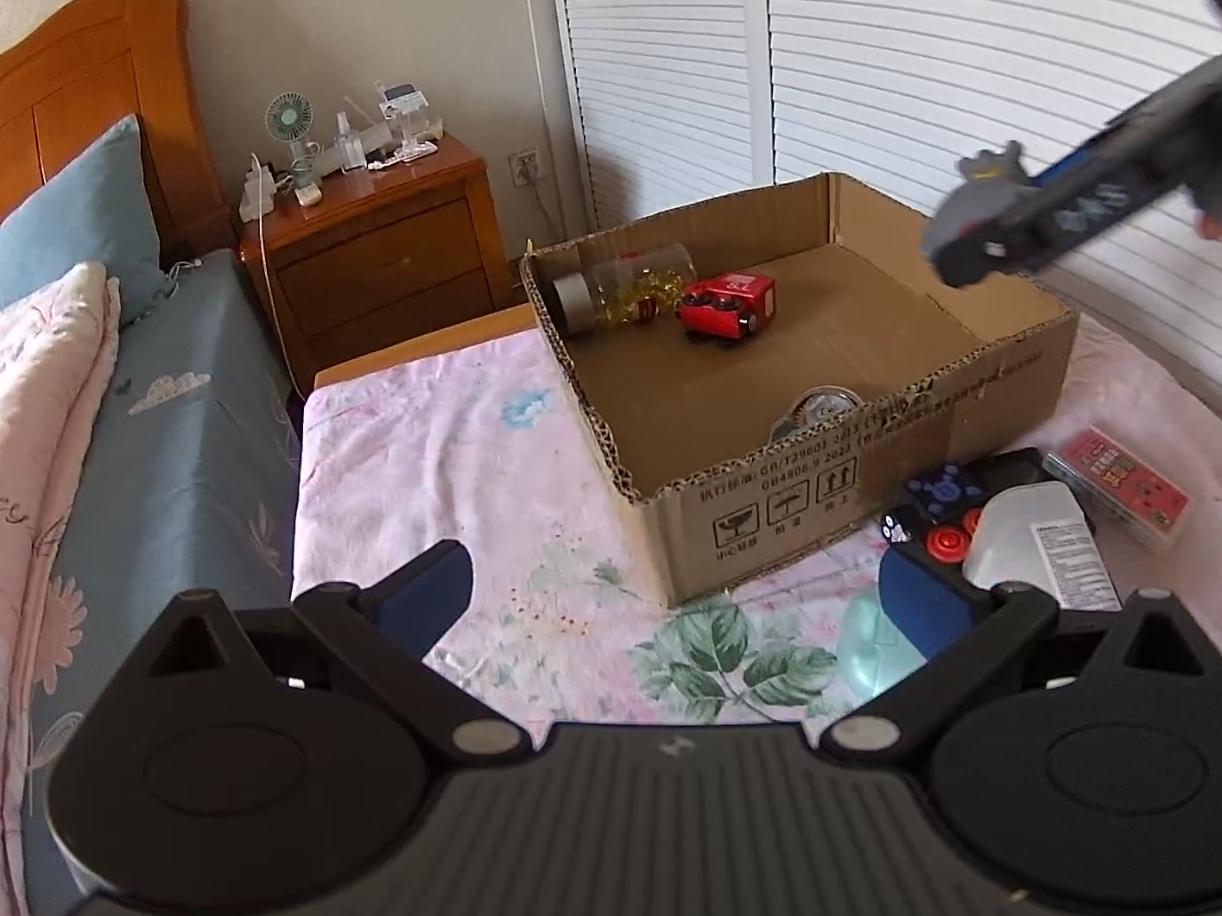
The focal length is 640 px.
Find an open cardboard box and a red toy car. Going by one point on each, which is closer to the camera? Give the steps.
Open cardboard box: pixel (857, 498), depth ~ 28.6 cm
Red toy car: pixel (729, 306), depth ~ 39.5 cm
Comparison: 28.6 < 39.5
Closer to the camera: open cardboard box
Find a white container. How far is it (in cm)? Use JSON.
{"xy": [1042, 533], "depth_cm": 21.2}
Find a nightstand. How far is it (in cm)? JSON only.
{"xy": [382, 246], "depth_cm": 105.1}
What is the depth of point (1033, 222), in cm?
15.9
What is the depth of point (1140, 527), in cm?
25.8
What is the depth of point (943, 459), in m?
0.300
